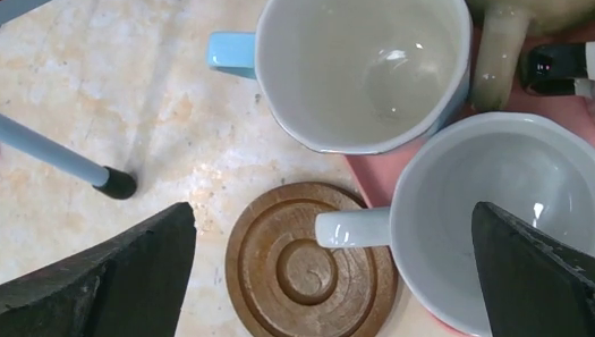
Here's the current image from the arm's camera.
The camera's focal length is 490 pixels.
So how far away from us is the spot at pixel (185, 53) in this picture in m? 0.342 m or so.
The spot at pixel (185, 53) from the pale cup @ (456, 192), distance in m? Around 0.209 m, point to point.
Which of these is closer to the viewer: the spot at pixel (113, 143) or the pale cup @ (456, 192)? The pale cup @ (456, 192) is nearer.
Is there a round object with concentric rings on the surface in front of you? Yes, there is a round object with concentric rings on the surface.
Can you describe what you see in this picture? Two dark gripper fingers reach over a mottled pale surface with cups, a round brown wooden coaster, a pink item under the cups and a blue-grey rod with a black tip.
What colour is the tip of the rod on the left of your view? Black
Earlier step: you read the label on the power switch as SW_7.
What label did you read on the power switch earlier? The label on the power switch was SW_7.
i need the depth for the spot at pixel (381, 217)
[m] 0.211 m from the camera.
